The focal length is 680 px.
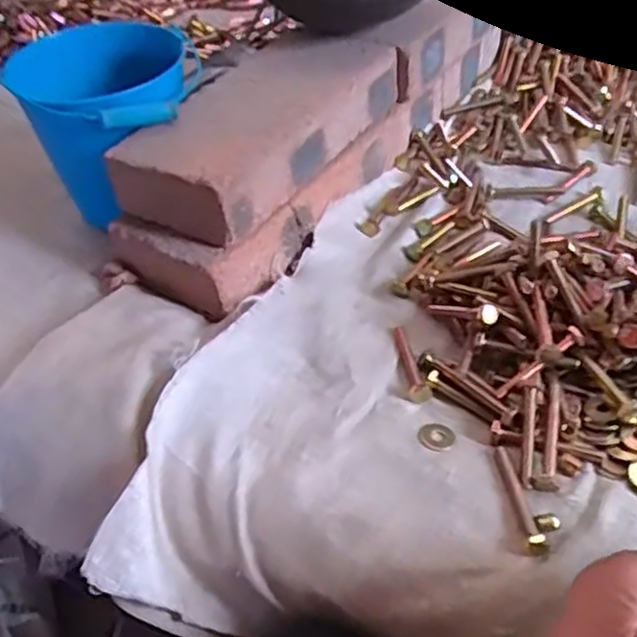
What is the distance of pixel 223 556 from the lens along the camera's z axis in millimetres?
385

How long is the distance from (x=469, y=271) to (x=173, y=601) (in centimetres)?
28.4

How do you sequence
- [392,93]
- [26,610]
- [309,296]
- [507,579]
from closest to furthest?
[507,579] → [309,296] → [392,93] → [26,610]

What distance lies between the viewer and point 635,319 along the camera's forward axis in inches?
15.63

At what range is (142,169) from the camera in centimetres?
46.2

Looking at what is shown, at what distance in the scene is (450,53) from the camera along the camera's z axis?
0.63 m

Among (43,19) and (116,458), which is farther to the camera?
(43,19)

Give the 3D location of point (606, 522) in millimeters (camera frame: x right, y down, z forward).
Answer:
(155, 109, 363)

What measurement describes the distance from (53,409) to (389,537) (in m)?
0.22

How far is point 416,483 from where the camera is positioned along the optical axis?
0.39m

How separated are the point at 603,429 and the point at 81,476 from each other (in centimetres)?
31.6

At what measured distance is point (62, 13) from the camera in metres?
0.82

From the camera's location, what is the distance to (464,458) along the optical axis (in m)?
0.40

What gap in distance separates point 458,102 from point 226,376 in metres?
0.40

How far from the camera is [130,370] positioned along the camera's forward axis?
0.43 metres

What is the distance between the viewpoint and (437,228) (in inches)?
21.49

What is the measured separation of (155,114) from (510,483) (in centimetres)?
34.9

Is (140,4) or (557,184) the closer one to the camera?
(557,184)

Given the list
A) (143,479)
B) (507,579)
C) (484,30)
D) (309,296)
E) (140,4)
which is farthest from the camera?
(140,4)

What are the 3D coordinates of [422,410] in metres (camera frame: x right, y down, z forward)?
(0.066, 0.058, 0.431)

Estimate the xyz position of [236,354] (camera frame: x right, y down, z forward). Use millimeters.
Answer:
(-53, 23, 441)

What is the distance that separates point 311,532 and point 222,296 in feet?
0.58

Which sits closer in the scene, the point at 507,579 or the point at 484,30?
the point at 507,579
